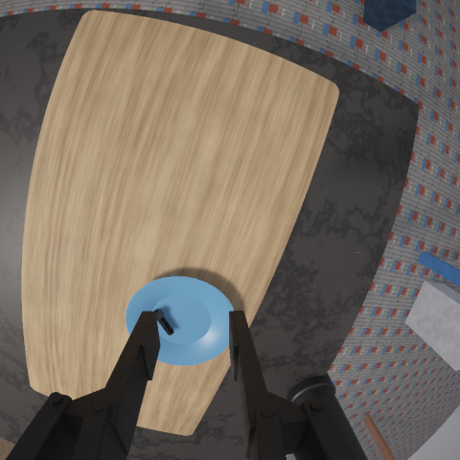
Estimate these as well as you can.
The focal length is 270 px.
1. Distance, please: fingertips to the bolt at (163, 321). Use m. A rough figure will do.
0.22
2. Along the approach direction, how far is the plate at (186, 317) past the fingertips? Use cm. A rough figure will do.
19
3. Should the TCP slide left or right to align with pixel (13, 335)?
left
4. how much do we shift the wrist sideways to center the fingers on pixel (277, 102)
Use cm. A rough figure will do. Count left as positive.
-9
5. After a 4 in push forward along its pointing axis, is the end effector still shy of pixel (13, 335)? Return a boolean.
True
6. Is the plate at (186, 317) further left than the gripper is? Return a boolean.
True
